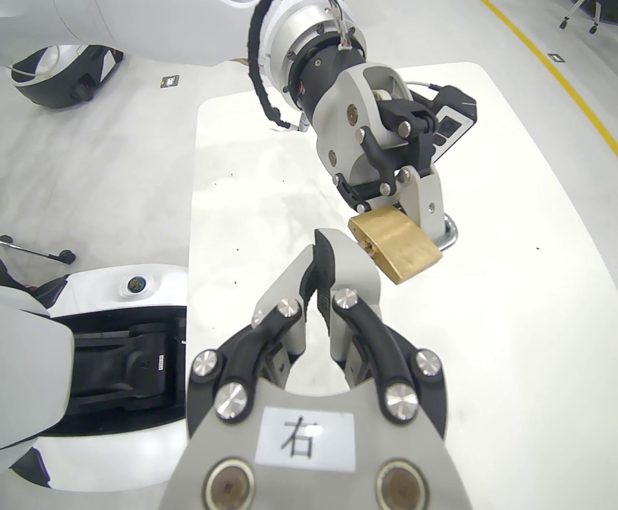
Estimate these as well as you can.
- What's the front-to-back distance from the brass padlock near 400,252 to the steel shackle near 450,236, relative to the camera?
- ~21 millimeters
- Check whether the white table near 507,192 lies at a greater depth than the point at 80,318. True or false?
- false
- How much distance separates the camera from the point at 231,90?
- ~1718 millimeters
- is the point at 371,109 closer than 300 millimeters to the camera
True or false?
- true
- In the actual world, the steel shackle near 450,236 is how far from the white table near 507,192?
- ~301 millimeters
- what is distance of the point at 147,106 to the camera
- ~1777 millimeters
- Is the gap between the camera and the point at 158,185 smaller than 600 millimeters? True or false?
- false
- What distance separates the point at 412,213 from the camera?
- ~132 millimeters
